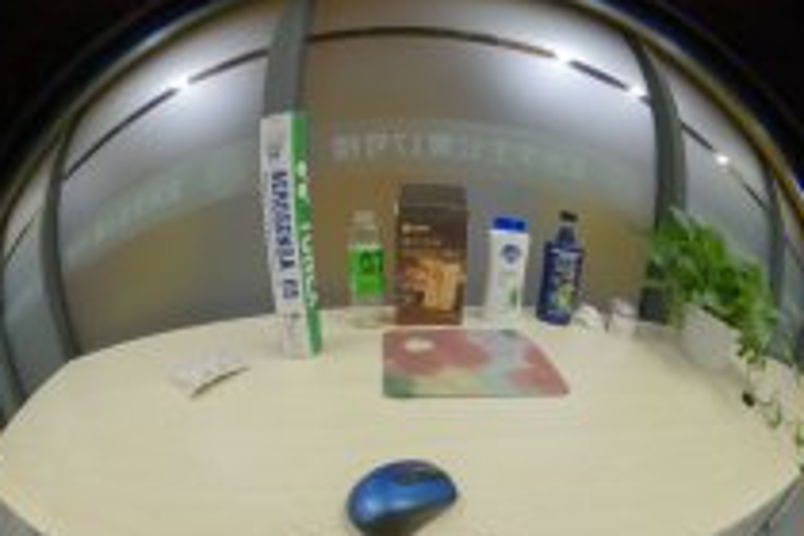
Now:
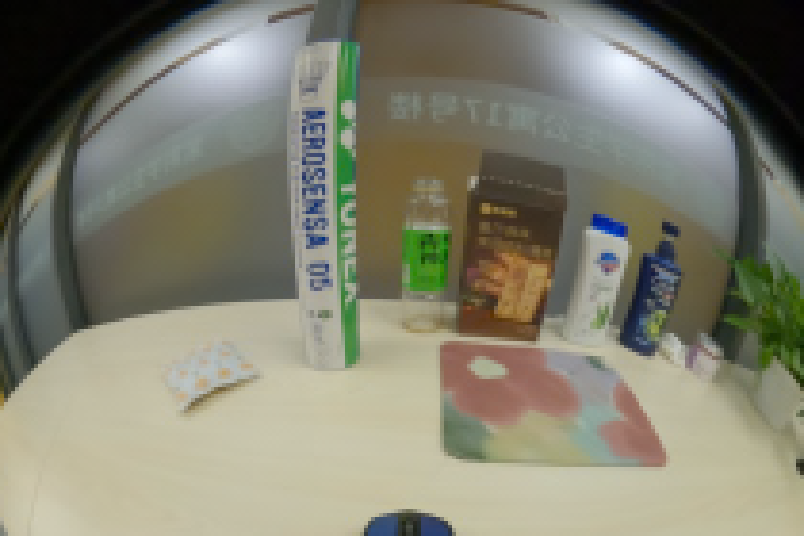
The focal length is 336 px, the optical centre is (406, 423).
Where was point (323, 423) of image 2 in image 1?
[299, 389]
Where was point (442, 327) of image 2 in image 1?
[383, 322]
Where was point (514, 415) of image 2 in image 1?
[437, 371]
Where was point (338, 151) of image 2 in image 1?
[297, 200]
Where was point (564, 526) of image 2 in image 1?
[473, 431]
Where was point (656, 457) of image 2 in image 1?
[556, 388]
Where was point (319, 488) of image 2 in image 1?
[300, 425]
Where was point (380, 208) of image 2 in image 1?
[331, 235]
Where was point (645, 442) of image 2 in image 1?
[547, 379]
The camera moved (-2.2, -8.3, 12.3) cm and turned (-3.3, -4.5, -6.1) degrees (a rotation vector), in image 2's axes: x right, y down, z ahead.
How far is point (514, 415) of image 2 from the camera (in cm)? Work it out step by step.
Match in image 1: (437, 371)
Lens distortion: small
With the camera's turn undone = (437, 371) rotated by (3.3, 4.5, 6.1) degrees = (471, 355)
Parallax in y = 355 - 415 = -60 px
Pixels from centre = 355 - 423 = -68 px
Depth = (focal length * move down - pixels from centre * move ahead) / parallax = (336 * (-8.3) - (-68) * 12.3) / (-60) = (-2788.8 - (-836.4)) / (-60) = -1952.4 / (-60) = 32.5 cm
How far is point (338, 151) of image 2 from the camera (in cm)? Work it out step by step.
Match in image 1: (297, 200)
Lens distortion: too large to triangulate
Depth ~ 21.6 cm
